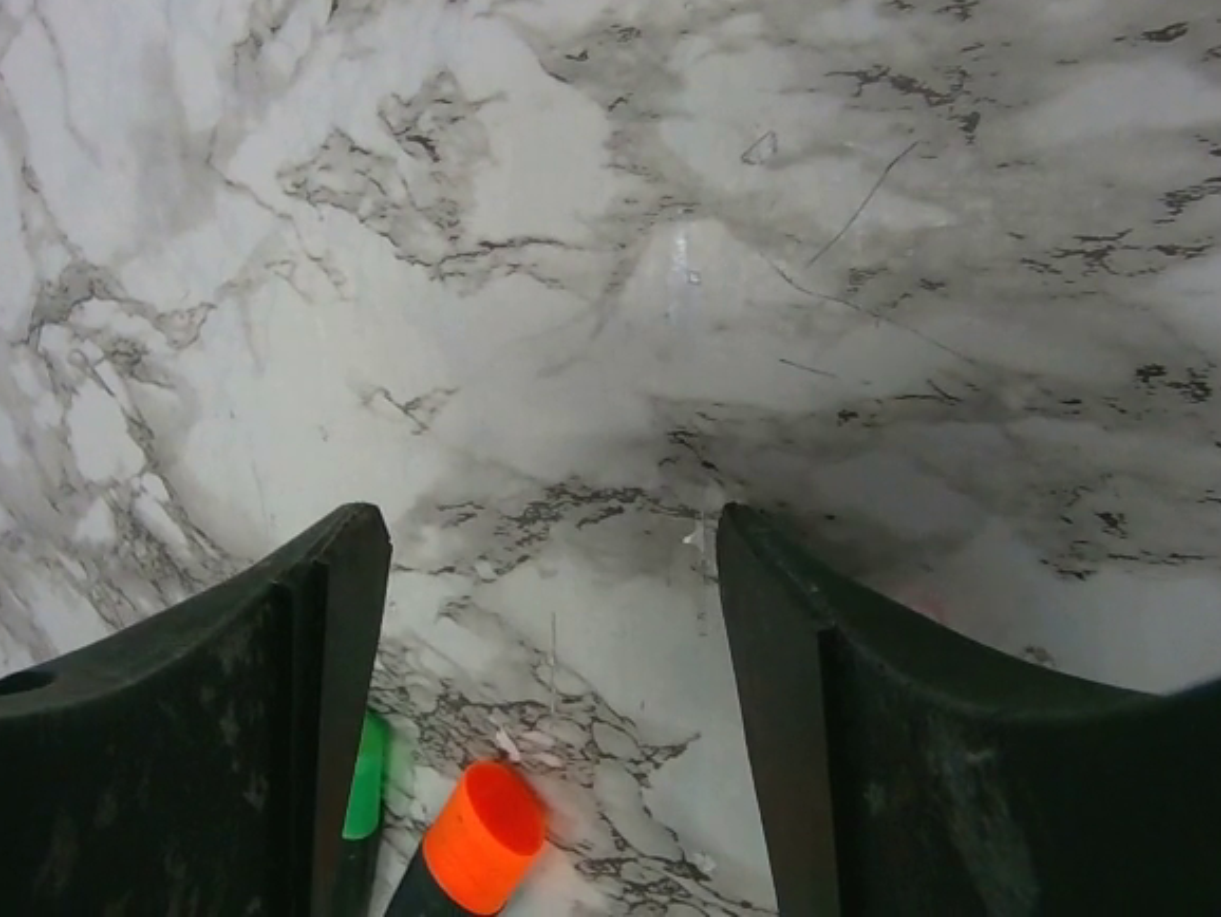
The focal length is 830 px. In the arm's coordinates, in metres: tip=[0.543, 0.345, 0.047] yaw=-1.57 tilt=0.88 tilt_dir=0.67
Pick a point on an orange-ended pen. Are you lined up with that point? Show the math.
Orange-ended pen: pixel (486, 833)
Going straight down, the gripper lands at: (620, 492)
Offset right in the picture ≈ -0.030 m
Offset up in the picture ≈ -0.085 m
Picture right, in the arm's axes = (cos(yaw), sin(yaw)) = (cos(-1.57), sin(-1.57)) = (0.001, -1.000)
Picture up, in the arm's axes = (-sin(yaw), cos(yaw)) = (1.000, 0.001)
Move = offset right × picture right + offset up × picture up = -0.030 × (0.001, -1.000) + (-0.085) × (1.000, 0.001) = (-0.085, 0.030) m
New position = tip + move = (0.543, 0.345) + (-0.085, 0.030) = (0.458, 0.375) m
Length of the move = √((-0.085)² + 0.030²) = 0.090 m
Lined up (within 0.02 m)? 0.090 ≥ 0.02, so no
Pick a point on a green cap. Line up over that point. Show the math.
Green cap: pixel (374, 780)
Going straight down, the gripper lands at: (620, 492)
Offset right in the picture ≈ -0.081 m
Offset up in the picture ≈ -0.099 m
Picture right, in the arm's axes = (cos(yaw), sin(yaw)) = (cos(-1.57), sin(-1.57)) = (0.001, -1.000)
Picture up, in the arm's axes = (-sin(yaw), cos(yaw)) = (1.000, 0.001)
Move = offset right × picture right + offset up × picture up = -0.081 × (0.001, -1.000) + (-0.099) × (1.000, 0.001) = (-0.099, 0.081) m
New position = tip + move = (0.543, 0.345) + (-0.099, 0.081) = (0.444, 0.426) m
Length of the move = √((-0.099)² + 0.081²) = 0.128 m
Lined up to begin with (within 0.02 m)? 0.128 ≥ 0.02, so no
